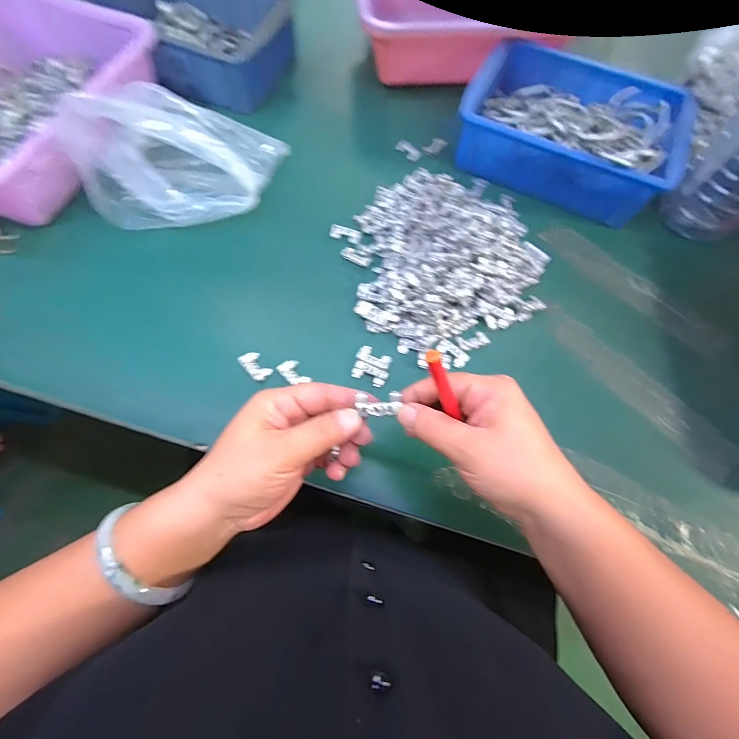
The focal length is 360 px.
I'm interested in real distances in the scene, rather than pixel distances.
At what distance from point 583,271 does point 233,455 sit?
41.2cm

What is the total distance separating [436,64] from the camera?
476 mm

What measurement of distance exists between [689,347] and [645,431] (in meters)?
0.12

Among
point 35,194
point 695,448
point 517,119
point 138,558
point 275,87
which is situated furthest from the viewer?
point 275,87

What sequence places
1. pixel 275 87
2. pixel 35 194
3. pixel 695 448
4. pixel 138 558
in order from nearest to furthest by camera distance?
pixel 138 558, pixel 695 448, pixel 35 194, pixel 275 87

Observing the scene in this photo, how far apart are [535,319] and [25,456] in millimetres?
1276

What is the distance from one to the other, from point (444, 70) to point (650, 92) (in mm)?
251

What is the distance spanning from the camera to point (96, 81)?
0.39m

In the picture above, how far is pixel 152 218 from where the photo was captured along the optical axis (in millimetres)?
403

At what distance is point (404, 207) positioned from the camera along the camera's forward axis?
0.42 metres

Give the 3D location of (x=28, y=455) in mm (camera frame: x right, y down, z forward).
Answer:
(-917, 231, 966)

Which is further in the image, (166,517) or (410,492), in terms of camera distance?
(410,492)

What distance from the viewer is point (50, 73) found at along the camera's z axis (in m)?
0.47

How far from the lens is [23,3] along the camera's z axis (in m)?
0.45

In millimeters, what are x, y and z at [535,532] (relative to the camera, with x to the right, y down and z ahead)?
(101, 100, 219)

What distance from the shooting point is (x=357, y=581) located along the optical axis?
21.0cm

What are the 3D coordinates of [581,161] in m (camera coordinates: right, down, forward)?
(0.235, -0.231, 0.398)

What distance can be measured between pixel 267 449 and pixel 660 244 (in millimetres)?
534

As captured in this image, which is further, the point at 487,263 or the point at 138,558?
the point at 487,263

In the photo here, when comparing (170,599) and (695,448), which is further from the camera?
(695,448)

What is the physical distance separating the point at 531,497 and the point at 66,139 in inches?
20.27

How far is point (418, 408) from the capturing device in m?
0.23

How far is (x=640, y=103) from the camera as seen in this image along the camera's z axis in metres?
0.44
